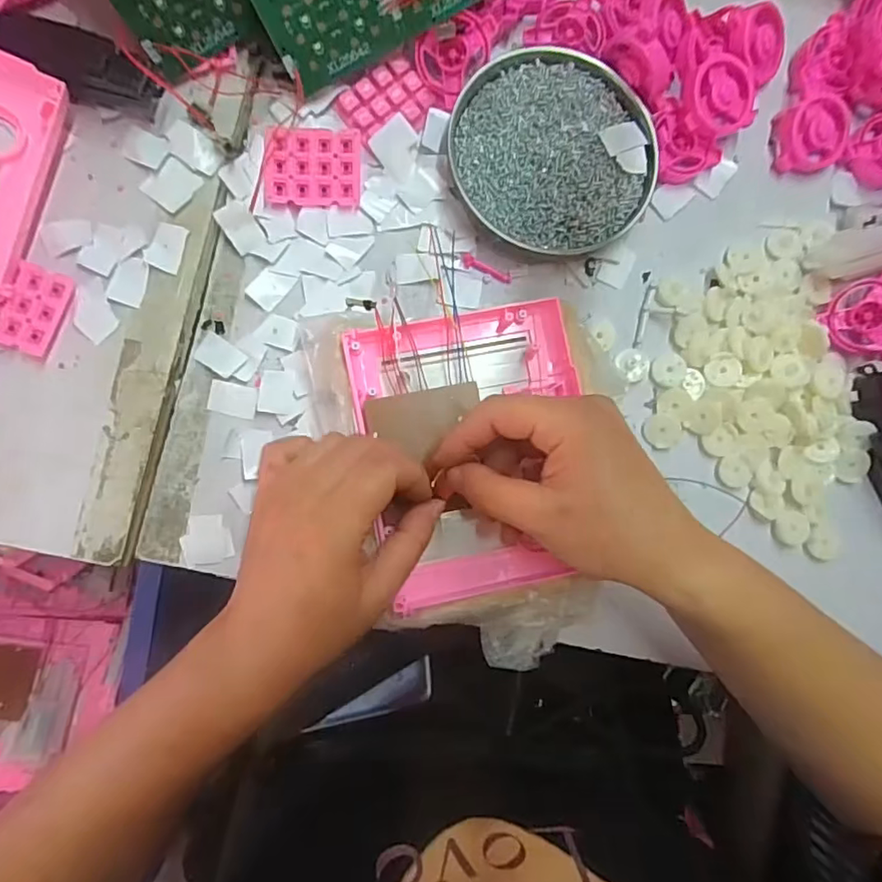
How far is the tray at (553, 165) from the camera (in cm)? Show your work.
Opposite edges: (447, 154), (659, 154)
Actual size ≈ 14.1 cm
Size in pixels = 659 - 447 = 212 px
Focal length ≈ 560 px
Distance from the camera = focal length · actual size / size in pixels = 560 · 14.1 / 212 = 37.2 cm
